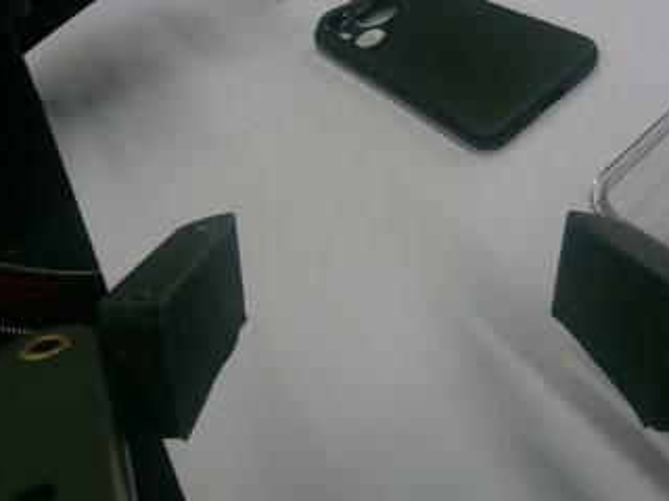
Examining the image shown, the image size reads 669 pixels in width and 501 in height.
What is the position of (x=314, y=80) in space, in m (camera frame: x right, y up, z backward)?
(-0.012, 0.107, -0.285)

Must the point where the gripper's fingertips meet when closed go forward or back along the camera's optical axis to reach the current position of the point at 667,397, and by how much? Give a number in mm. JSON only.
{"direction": "back", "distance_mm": 41}

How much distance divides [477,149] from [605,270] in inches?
5.26

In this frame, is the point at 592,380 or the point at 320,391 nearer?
the point at 592,380

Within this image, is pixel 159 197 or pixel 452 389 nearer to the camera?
pixel 452 389

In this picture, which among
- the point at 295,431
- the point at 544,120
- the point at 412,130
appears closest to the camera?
the point at 295,431

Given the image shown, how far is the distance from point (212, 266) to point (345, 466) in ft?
0.345

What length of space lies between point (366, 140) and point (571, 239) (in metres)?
0.157

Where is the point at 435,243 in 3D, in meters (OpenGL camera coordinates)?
(0.043, 0.003, -0.190)

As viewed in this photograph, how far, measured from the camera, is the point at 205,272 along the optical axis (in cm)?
8.5

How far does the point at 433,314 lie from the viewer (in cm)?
17.5

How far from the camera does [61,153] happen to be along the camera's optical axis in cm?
35.9

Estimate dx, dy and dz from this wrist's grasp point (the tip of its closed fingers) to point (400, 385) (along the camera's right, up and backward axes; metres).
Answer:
(0.007, -0.043, -0.054)

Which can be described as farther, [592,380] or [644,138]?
[644,138]

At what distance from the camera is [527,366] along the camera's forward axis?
15.1 centimetres

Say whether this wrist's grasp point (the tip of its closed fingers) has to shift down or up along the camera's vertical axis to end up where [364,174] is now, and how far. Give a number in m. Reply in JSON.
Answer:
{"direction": "up", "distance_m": 0.045}

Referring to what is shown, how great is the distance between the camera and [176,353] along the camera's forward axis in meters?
0.074

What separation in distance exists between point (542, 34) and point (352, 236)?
5.45 inches

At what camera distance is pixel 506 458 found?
14.0 centimetres

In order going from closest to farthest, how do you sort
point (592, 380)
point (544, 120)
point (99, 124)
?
point (592, 380) < point (544, 120) < point (99, 124)

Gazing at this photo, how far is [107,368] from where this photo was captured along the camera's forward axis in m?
0.068

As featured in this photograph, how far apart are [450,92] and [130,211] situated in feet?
0.658

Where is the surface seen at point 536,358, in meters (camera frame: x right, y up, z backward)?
(0.069, -0.037, -0.151)

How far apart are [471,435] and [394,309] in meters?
0.055

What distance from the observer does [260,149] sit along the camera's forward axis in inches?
10.62

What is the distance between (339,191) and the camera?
0.228 metres

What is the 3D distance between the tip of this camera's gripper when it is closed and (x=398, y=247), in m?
0.086
